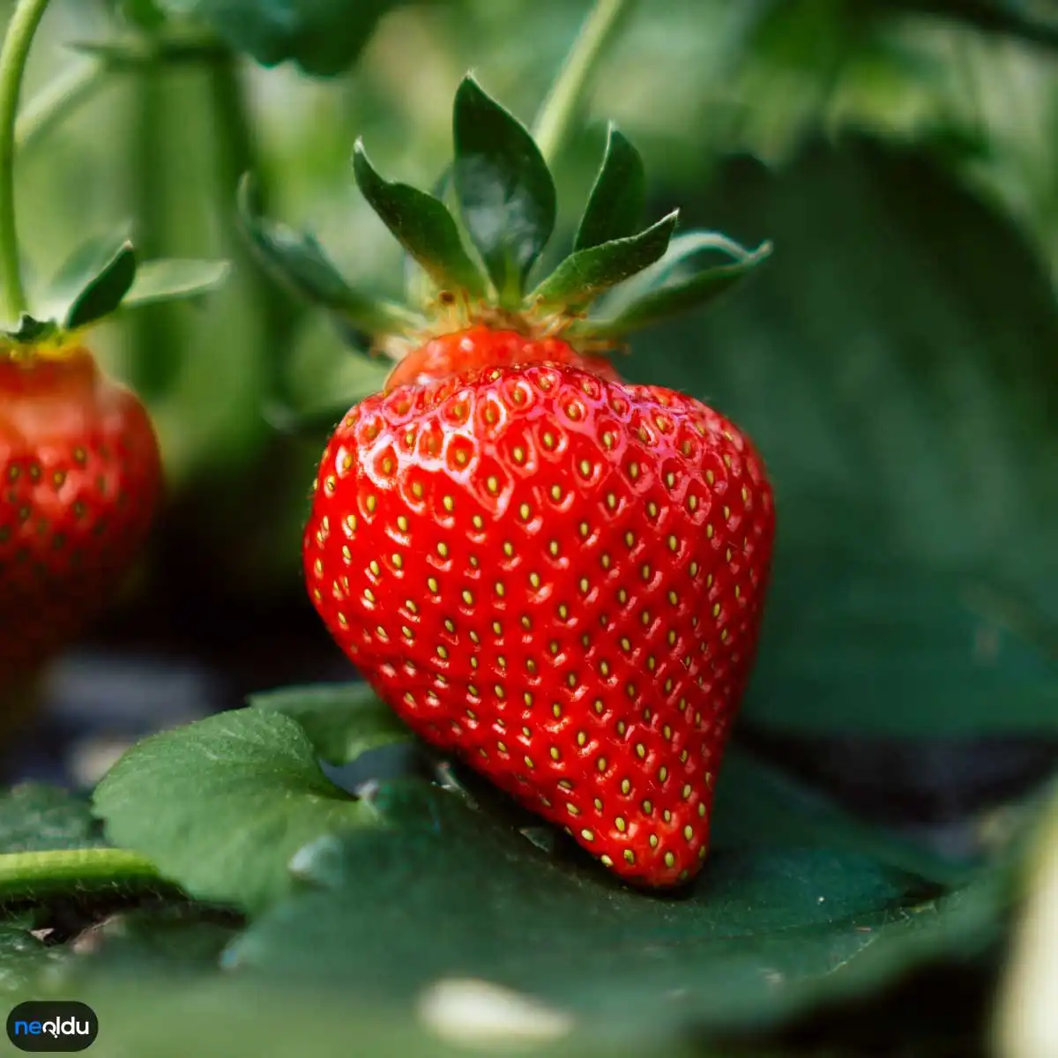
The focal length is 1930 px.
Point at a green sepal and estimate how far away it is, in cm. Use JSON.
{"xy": [501, 189], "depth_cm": 13.8}
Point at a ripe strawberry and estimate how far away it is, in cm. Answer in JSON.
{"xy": [540, 503], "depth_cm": 12.8}
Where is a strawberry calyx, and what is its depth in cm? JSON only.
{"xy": [510, 244], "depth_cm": 13.8}
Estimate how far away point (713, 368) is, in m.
0.196
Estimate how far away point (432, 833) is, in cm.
11.8
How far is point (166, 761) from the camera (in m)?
0.123
